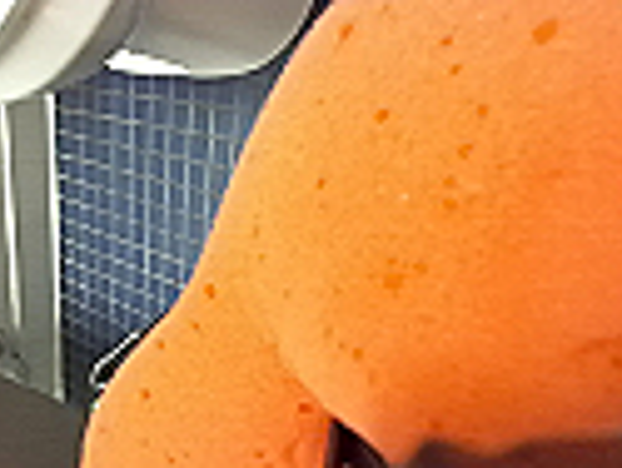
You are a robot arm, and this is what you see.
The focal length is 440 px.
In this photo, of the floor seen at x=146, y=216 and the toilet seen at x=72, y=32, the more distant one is the floor.
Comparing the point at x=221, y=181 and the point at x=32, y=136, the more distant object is the point at x=32, y=136.
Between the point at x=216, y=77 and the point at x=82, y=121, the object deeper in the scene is the point at x=82, y=121.
